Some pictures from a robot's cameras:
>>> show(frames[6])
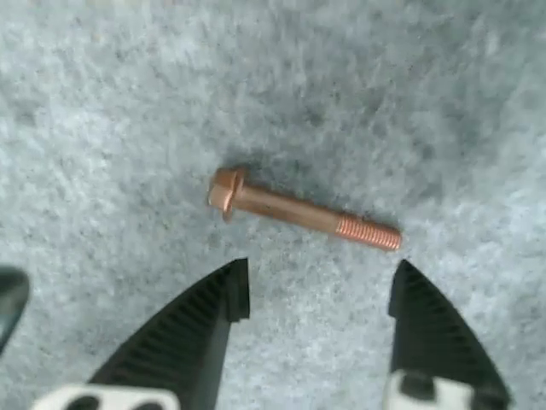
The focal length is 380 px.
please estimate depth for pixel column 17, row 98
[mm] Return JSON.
{"value_mm": 130}

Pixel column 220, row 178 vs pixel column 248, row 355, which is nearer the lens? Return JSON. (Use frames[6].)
{"value": "pixel column 220, row 178"}

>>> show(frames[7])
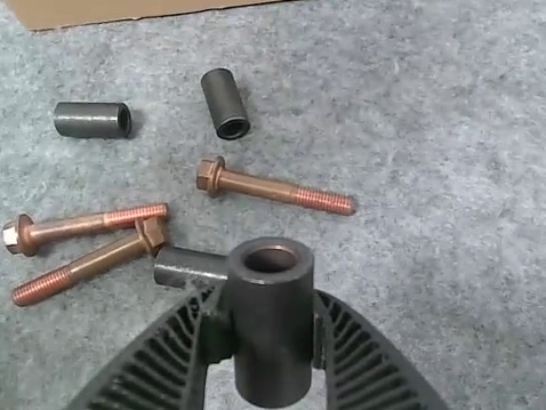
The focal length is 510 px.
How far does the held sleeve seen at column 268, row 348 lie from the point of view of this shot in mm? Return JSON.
{"value_mm": 118}

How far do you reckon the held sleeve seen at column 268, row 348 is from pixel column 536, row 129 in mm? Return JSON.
{"value_mm": 203}

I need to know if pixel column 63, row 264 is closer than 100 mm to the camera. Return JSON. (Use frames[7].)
{"value": false}

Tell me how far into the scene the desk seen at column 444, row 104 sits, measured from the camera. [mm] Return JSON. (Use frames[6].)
{"value_mm": 132}

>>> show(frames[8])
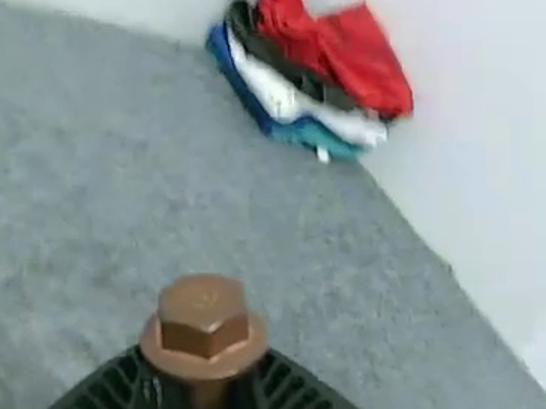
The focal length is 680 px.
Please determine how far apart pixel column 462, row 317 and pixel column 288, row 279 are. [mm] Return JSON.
{"value_mm": 223}

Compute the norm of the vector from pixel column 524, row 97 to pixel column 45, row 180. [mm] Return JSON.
{"value_mm": 448}

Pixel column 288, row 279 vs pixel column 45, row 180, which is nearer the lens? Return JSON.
{"value": "pixel column 45, row 180"}

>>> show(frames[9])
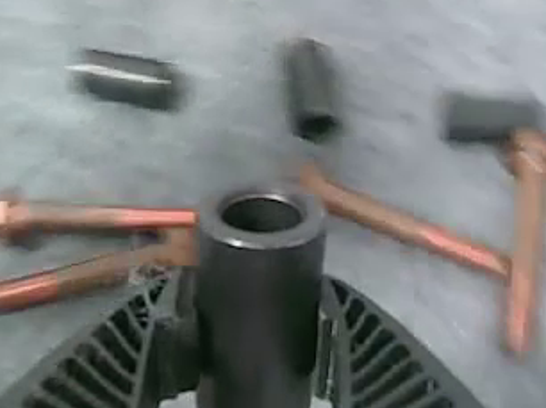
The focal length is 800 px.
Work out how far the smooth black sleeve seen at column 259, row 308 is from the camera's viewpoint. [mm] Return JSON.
{"value_mm": 120}

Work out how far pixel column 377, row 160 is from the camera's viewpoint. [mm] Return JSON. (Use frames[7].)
{"value_mm": 257}

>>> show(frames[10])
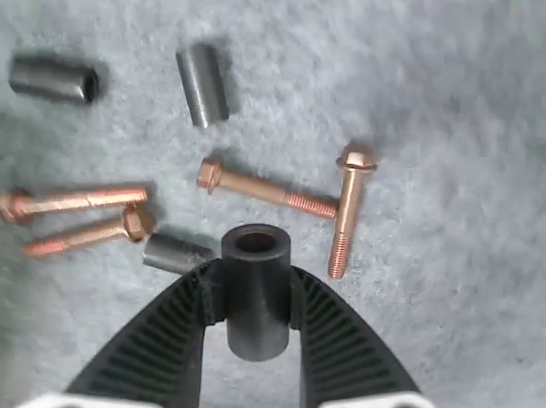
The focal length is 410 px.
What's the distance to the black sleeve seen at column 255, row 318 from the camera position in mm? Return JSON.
{"value_mm": 119}

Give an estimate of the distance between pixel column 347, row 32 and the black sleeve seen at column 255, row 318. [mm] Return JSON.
{"value_mm": 144}

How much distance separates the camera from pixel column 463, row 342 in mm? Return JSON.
{"value_mm": 254}

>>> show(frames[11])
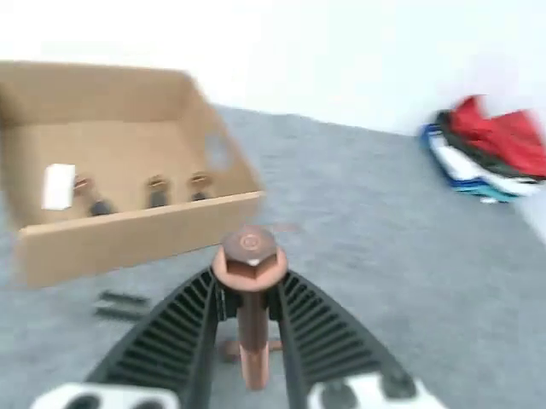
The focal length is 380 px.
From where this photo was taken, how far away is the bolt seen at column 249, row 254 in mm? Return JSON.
{"value_mm": 100}

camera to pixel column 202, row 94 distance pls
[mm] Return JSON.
{"value_mm": 409}

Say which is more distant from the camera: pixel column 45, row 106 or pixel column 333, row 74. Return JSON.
{"value": "pixel column 333, row 74"}

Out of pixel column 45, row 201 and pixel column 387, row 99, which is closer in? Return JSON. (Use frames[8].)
{"value": "pixel column 45, row 201"}

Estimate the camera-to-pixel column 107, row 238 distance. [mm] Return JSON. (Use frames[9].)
{"value_mm": 281}

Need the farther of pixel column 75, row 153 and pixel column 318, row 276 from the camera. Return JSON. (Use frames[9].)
{"value": "pixel column 75, row 153"}

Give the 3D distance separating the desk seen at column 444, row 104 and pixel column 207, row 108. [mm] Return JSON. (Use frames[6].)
{"value_mm": 80}

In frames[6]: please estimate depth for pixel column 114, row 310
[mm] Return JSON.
{"value_mm": 169}

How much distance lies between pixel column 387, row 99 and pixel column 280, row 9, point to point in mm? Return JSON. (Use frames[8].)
{"value_mm": 139}

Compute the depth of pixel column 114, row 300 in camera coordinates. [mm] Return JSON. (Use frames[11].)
{"value_mm": 282}

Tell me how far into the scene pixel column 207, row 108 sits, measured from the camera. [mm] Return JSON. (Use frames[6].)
{"value_mm": 132}

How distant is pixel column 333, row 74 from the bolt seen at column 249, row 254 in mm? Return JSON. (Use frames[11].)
{"value_mm": 505}

